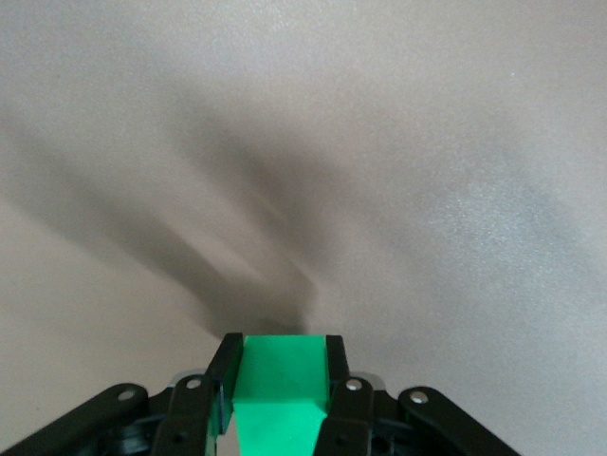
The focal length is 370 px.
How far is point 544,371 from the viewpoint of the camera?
0.186m

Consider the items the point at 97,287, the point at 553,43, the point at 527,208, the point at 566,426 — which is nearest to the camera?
the point at 553,43

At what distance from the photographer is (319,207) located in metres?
0.155

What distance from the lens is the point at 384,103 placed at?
0.136 meters

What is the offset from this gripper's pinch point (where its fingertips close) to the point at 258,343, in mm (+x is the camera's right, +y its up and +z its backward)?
(-10, 15, 10)

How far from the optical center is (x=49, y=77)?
139 millimetres

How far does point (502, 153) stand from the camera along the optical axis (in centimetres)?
14.1

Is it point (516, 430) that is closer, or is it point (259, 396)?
point (259, 396)

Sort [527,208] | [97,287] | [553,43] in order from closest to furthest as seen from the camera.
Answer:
1. [553,43]
2. [527,208]
3. [97,287]

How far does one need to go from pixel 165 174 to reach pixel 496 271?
14.9 centimetres

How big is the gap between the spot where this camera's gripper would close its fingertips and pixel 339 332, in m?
0.035

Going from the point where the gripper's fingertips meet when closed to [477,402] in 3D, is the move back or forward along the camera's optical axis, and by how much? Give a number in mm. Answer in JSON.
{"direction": "forward", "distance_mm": 33}

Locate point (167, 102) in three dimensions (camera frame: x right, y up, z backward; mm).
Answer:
(-53, 50, -140)

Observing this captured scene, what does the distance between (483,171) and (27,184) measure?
0.627ft

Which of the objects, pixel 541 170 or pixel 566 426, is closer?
pixel 541 170

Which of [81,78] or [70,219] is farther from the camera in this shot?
[70,219]

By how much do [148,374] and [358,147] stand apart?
0.166m

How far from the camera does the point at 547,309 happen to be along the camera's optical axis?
0.170 m

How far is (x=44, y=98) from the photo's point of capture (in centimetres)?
14.2

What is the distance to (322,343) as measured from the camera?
0.506ft

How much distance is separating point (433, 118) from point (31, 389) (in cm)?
25.8

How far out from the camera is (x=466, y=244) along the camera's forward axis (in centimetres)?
15.8

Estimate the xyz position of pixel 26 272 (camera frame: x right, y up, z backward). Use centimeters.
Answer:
(-13.6, -2.0, -17.7)

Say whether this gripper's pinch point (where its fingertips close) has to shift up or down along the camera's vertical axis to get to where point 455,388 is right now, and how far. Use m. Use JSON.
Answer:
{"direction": "down", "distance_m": 0.021}

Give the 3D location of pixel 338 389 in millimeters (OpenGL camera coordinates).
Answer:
(10, -49, -115)

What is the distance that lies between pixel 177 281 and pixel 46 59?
0.103 meters

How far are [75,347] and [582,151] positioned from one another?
25.5 centimetres
